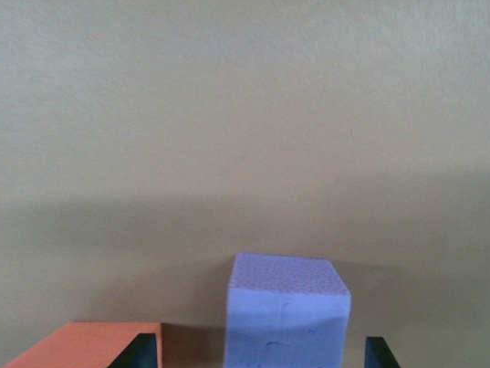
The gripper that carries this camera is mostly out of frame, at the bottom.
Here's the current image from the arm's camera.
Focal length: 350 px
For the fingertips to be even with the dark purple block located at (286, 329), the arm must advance 0.6 cm.
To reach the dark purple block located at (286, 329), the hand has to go right.
